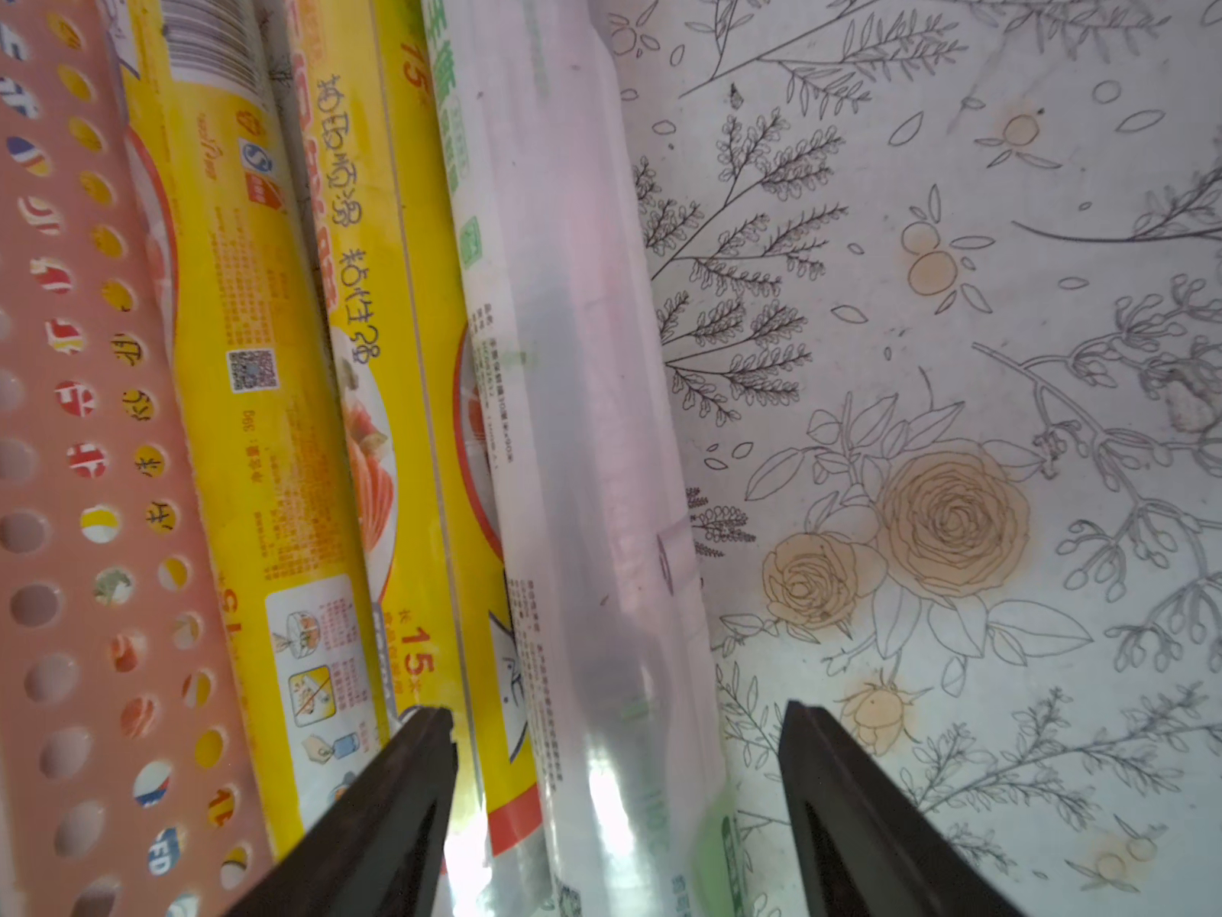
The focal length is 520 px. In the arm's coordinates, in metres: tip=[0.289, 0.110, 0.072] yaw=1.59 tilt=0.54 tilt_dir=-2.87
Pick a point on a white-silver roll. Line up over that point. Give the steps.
White-silver roll: at (587, 477)
Where the gripper would land: (628, 704)
Error right in the picture ~ -0.009 m
Error up in the picture ~ 0.046 m
Picture right, in the arm's axes = (cos(yaw), sin(yaw)) = (cos(1.59), sin(1.59)) = (-0.019, 1.000)
Picture up, in the arm's axes = (-sin(yaw), cos(yaw)) = (-1.000, -0.019)
Move = error right * picture right + error up * picture up = -0.009 * (-0.019, 1.000) + 0.046 * (-1.000, -0.019) = (-0.046, -0.010) m
New position = tip + move = (0.289, 0.110) + (-0.046, -0.010) = (0.243, 0.100) m
Distance to move = sqrt((-0.046)**2 + (-0.010)**2) = 0.047 m
Lined up before the move (within 0.02 m)? 0.047 >= 0.02, so no
